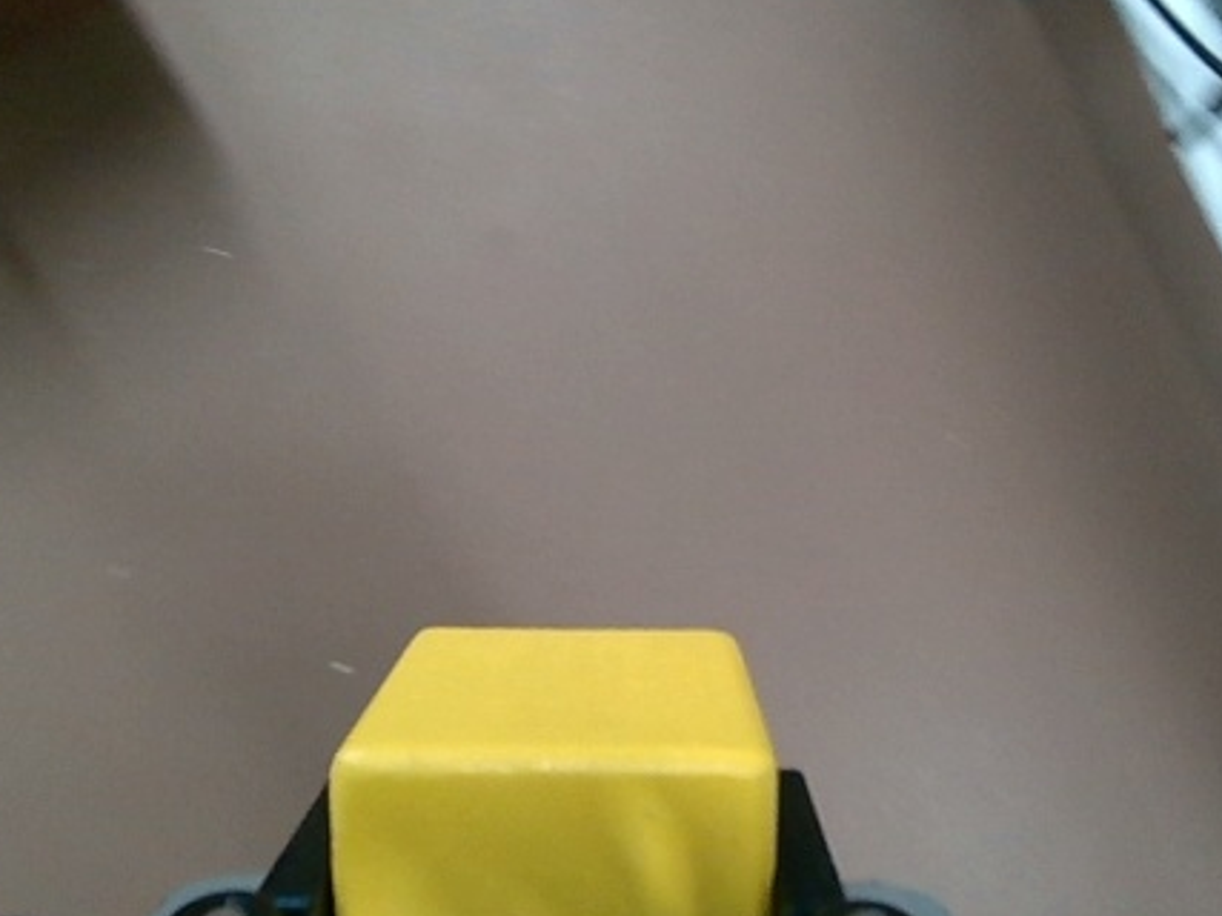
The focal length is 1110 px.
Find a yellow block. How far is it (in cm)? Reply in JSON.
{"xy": [559, 794], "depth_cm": 12.5}
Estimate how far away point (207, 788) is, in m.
0.49
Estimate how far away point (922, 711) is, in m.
0.53
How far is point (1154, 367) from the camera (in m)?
0.54
